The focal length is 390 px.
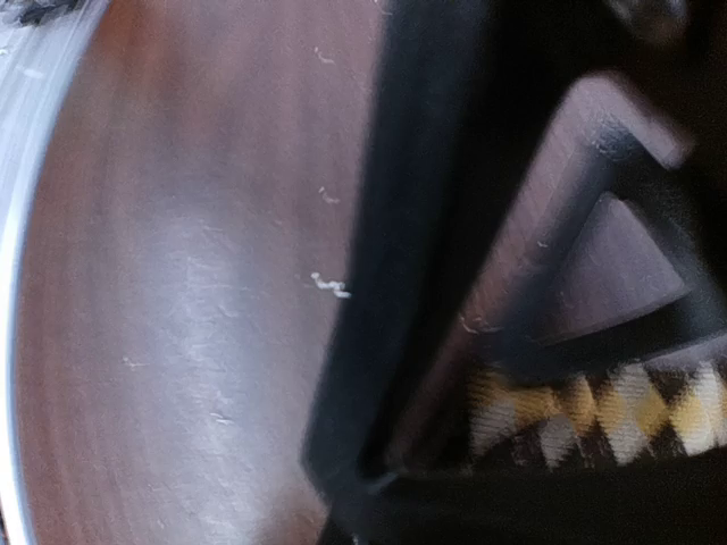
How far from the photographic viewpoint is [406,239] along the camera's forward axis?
11.6 centimetres

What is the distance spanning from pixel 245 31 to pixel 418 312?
139 millimetres

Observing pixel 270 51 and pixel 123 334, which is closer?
pixel 123 334

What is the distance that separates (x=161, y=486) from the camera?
0.290 feet

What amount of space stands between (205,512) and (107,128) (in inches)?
5.61

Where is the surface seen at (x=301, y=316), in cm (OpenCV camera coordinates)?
(-1.9, 1.3, 10.7)

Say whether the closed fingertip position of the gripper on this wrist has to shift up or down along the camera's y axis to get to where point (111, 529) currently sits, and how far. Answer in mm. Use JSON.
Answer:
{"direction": "down", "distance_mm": 26}

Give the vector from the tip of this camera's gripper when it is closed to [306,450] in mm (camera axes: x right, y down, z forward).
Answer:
(-19, -6, 3)

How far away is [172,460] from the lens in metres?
0.091

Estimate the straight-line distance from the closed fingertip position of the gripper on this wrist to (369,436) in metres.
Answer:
0.011

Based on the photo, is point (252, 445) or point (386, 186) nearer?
point (252, 445)

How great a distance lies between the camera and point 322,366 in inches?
4.05

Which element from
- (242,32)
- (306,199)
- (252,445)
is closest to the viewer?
(252,445)

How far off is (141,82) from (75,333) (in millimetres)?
105

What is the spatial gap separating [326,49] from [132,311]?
122mm

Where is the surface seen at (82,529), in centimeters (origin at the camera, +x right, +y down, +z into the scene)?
(-9.2, 8.3, 8.0)

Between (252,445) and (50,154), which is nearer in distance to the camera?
(252,445)

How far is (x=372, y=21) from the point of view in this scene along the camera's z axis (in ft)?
0.481

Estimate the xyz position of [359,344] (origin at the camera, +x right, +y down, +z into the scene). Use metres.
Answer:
(-0.003, 0.021, 0.105)

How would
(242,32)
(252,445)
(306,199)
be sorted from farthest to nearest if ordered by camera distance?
1. (242,32)
2. (306,199)
3. (252,445)

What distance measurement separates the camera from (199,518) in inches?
3.41

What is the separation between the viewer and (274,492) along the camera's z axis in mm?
91

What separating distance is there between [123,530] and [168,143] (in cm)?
13.1

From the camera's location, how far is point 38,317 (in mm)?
99

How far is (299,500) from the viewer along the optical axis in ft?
0.299

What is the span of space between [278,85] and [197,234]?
0.212 feet
